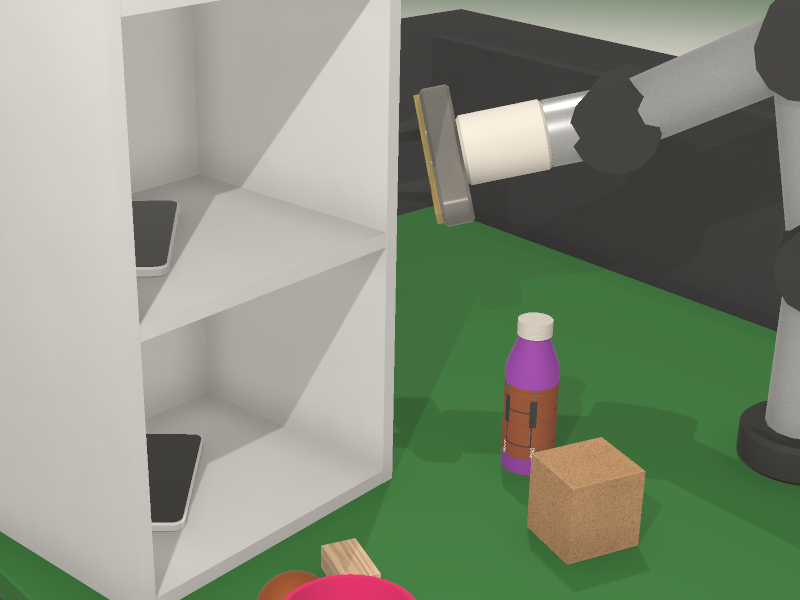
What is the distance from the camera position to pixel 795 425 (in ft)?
3.824

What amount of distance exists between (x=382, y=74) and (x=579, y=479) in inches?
13.47

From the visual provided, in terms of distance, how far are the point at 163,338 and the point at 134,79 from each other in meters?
0.240

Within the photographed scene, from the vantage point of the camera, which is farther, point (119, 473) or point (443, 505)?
point (443, 505)

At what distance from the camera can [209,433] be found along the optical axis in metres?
1.206

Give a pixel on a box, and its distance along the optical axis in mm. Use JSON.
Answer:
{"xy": [585, 500], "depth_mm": 1029}

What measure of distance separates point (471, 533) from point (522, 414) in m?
0.121

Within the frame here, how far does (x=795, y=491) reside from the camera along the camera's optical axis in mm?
1156

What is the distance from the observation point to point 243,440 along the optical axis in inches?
47.06

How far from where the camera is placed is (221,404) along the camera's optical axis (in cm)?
125.8

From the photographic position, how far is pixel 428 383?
1.335 m

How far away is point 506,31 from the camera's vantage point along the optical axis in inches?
264.30

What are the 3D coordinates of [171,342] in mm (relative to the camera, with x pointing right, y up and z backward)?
(-207, -39, -1227)

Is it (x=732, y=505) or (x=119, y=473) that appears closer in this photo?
(x=119, y=473)

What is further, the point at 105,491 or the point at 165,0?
the point at 105,491

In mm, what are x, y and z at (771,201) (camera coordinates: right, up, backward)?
(393, 104, -1432)

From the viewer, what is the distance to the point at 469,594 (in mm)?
1008

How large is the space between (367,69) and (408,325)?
480 millimetres
